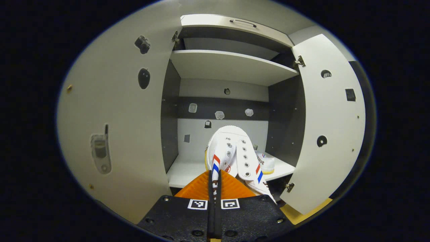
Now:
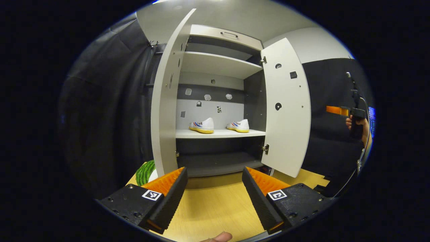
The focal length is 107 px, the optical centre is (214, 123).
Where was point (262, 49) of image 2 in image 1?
[292, 45]
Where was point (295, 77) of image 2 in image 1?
[353, 99]
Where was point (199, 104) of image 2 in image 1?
[208, 125]
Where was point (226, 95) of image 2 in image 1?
[245, 111]
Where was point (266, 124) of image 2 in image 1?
[299, 159]
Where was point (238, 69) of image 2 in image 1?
[261, 73]
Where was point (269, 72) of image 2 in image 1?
[311, 82]
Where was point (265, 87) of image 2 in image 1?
[304, 105]
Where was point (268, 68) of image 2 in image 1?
[309, 75]
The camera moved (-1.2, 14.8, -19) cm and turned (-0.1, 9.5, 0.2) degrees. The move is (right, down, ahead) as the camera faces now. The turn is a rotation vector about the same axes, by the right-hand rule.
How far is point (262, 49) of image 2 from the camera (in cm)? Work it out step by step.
Same point in image 1: (292, 45)
Lens distortion: too large to triangulate
Depth ≈ 48.8 cm
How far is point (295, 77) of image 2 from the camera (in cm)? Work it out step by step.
Same point in image 1: (353, 99)
Lens distortion: too large to triangulate
Depth ≈ 31.7 cm
